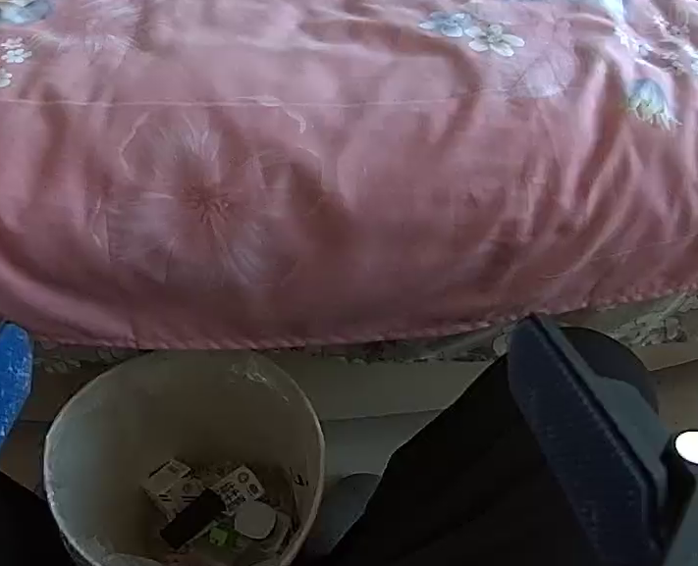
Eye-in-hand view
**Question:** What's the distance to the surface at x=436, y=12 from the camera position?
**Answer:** It's about 459 mm away.

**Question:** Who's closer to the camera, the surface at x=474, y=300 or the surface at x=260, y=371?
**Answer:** The surface at x=474, y=300, I think.

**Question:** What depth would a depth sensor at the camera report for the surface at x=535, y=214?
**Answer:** 391 mm or so.

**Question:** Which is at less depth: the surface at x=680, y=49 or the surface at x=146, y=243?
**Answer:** The surface at x=146, y=243 is closer to the camera.

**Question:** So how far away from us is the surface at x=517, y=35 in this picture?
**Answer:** The depth is 441 mm.

